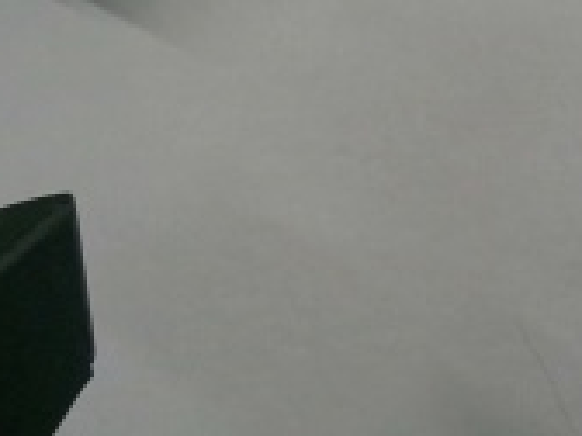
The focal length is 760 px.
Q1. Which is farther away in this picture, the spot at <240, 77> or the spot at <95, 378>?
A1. That would be the spot at <240, 77>.

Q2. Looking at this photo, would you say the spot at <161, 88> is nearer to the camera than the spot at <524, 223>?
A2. nope

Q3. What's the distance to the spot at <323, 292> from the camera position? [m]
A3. I'd say 0.168 meters.

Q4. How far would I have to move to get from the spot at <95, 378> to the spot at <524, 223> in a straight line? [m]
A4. It comes to 0.099 meters.

